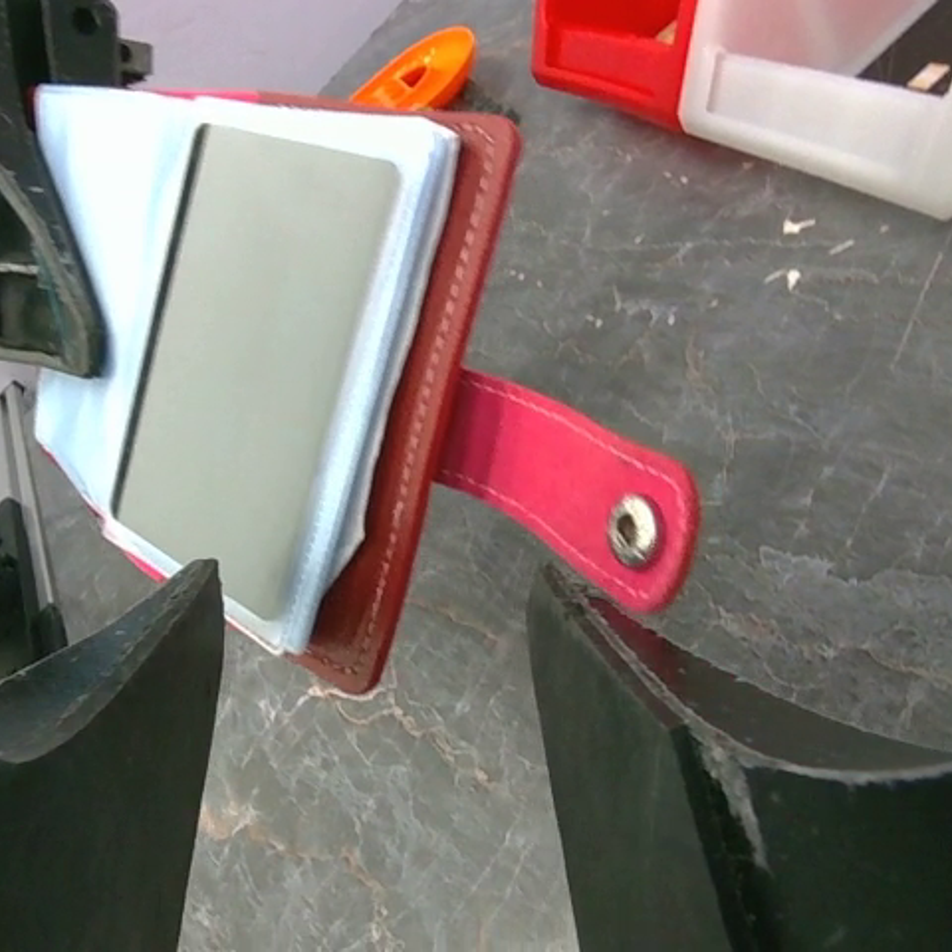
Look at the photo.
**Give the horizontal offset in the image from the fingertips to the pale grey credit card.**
My estimate is 0.6 in left.

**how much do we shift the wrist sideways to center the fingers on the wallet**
0.7 in right, approximately.

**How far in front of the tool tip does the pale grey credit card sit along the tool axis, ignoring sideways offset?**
Still 2.2 in.

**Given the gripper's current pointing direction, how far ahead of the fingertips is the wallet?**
About 0.6 in, forward only.

